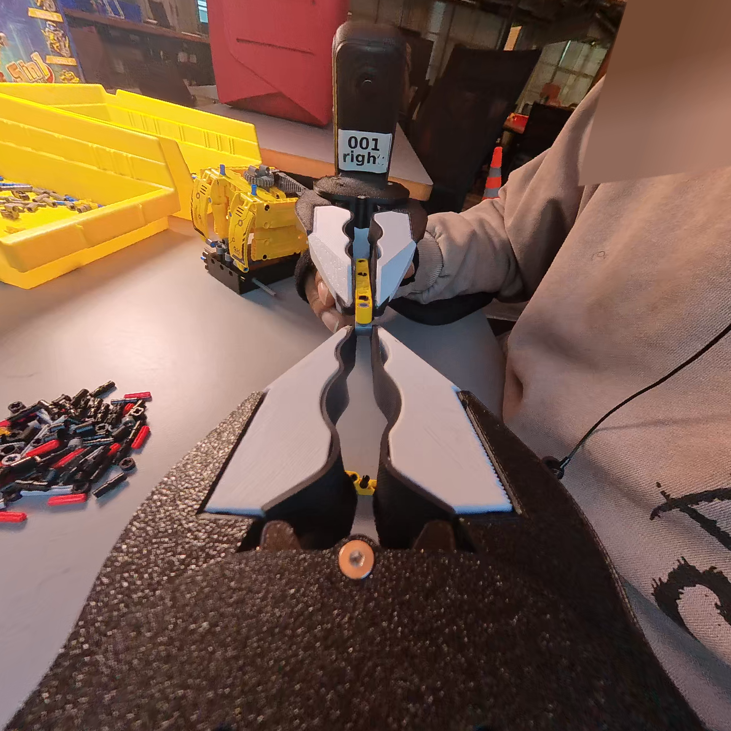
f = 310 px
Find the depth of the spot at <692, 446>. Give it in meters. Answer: 0.151
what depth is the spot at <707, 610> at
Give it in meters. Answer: 0.141
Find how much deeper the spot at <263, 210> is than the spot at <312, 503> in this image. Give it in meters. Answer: 0.217
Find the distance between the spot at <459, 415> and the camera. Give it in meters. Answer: 0.088
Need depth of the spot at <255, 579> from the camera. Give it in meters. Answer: 0.049
